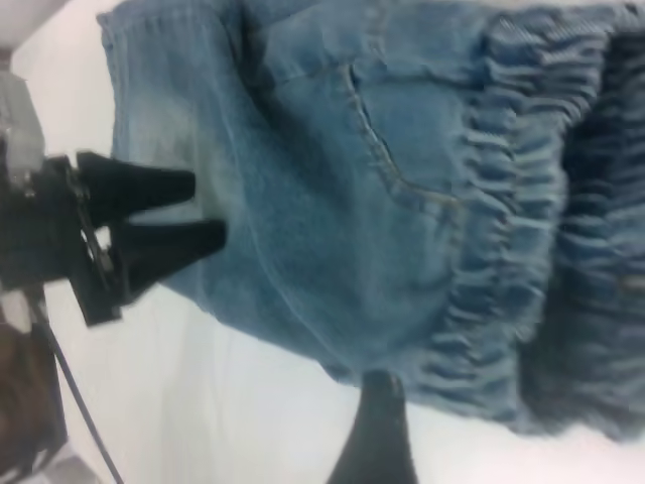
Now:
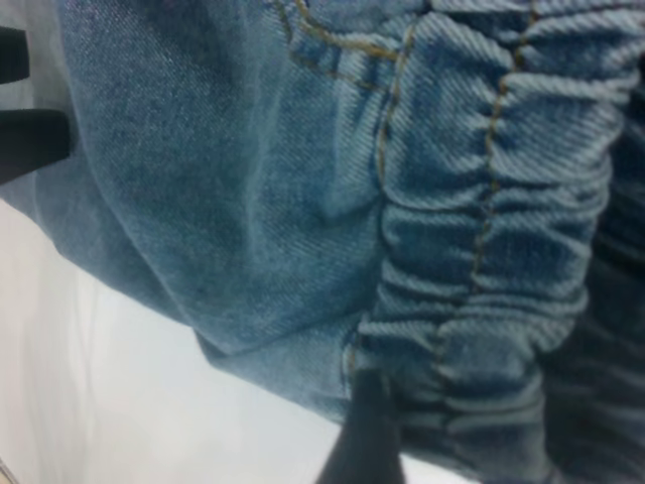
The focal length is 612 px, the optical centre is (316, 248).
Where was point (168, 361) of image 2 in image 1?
[289, 400]
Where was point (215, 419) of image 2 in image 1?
[327, 441]
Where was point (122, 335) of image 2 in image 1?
[250, 385]
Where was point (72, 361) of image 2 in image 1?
[205, 414]
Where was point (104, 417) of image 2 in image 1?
[233, 458]
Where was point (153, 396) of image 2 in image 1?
[276, 432]
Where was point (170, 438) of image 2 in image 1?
[291, 464]
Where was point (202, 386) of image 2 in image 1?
[316, 416]
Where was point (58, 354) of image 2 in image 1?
[194, 410]
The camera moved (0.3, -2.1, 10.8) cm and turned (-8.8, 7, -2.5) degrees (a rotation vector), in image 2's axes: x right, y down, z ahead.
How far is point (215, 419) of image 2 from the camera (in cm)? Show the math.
In image 1: (327, 441)
Lens distortion: small
Corrected for the turn = (327, 441) rotated by (8.8, -7, 2.5) degrees = (247, 341)
Parallax in y = 341 - 419 = -78 px
Pixels from centre = 341 - 248 = 93 px
Depth = (focal length * move down - pixels from centre * move ahead) / parallax = (612 * (-2.1) - 93 * 10.8) / (-78) = (-1285.2 - 1004.4) / (-78) = -2289.6 / (-78) = 29.4 cm
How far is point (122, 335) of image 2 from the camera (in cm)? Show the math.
In image 1: (250, 385)
Lens distortion: small
Corrected for the turn = (250, 385) rotated by (8.8, -7, 2.5) degrees = (171, 286)
Parallax in x = 171 - 122 = 49 px
Pixels from centre = 171 - 316 = -145 px
Depth = (focal length * move right - pixels from centre * move ahead) / parallax = (612 * 0.3 - (-145) * 10.8) / 49 = (183.6 - (-1566)) / 49 = 1749.6 / 49 = 35.7 cm
